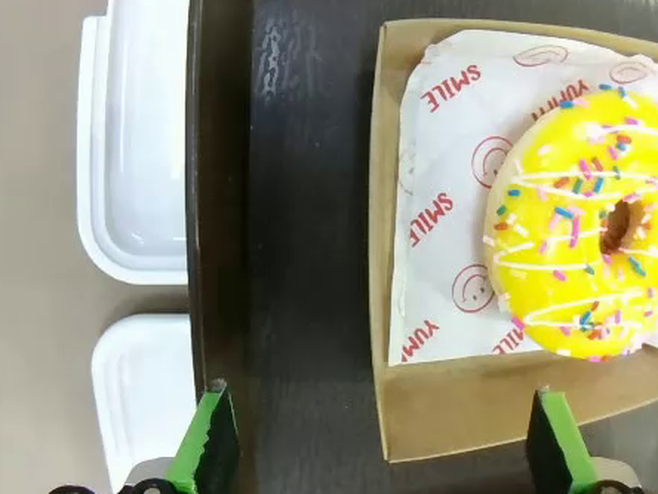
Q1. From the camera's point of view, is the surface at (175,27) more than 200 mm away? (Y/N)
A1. Y

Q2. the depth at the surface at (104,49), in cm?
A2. 31.7

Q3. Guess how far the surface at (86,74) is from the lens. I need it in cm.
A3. 31.6

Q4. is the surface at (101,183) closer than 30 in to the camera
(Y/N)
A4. Y

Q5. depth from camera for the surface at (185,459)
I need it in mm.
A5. 110

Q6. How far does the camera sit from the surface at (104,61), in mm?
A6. 319

